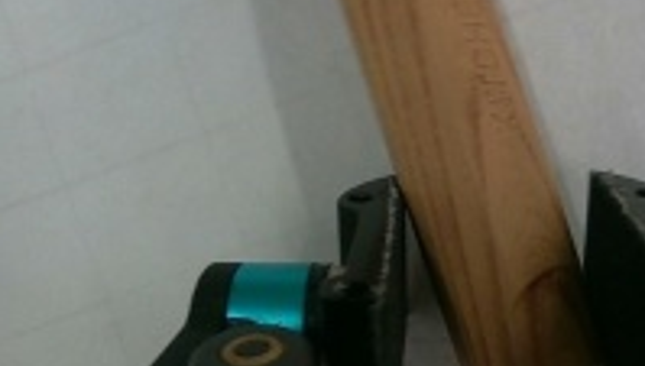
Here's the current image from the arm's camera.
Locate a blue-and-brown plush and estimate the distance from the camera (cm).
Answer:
not in view
